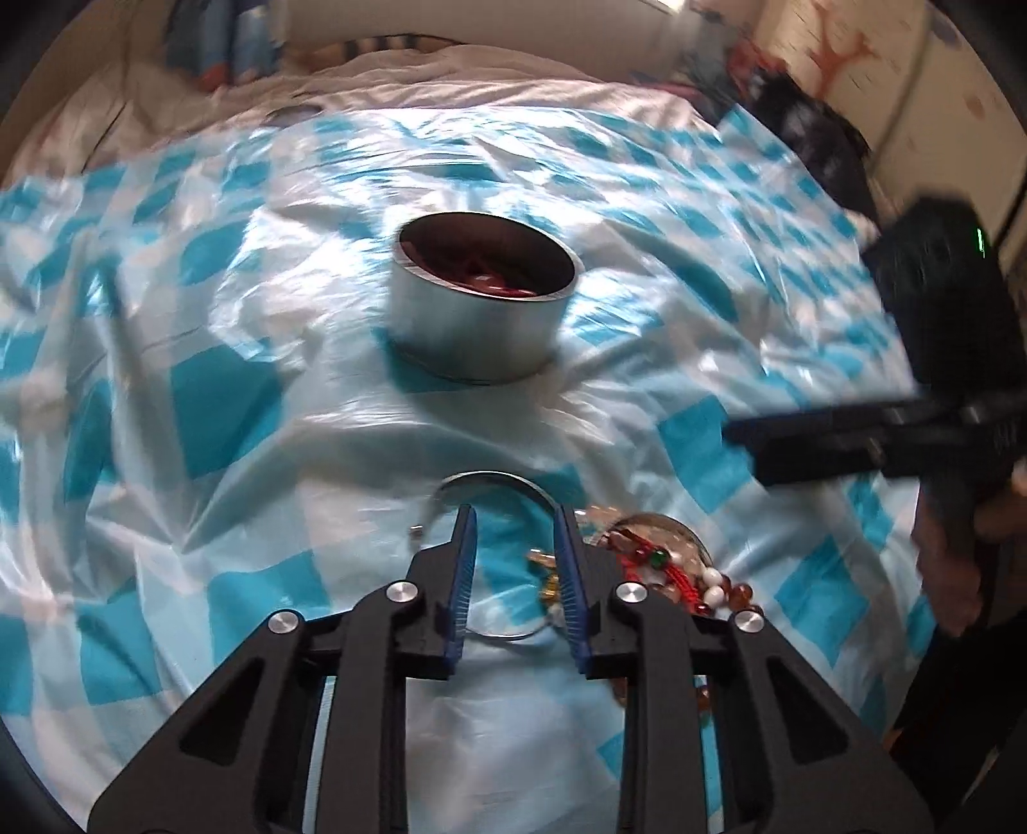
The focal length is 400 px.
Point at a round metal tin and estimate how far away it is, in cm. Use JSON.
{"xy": [485, 308], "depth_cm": 15.8}
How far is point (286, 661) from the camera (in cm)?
5.4
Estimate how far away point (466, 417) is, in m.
0.17
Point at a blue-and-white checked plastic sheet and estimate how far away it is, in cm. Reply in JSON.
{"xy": [212, 398], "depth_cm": 14.0}
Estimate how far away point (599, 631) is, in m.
0.07
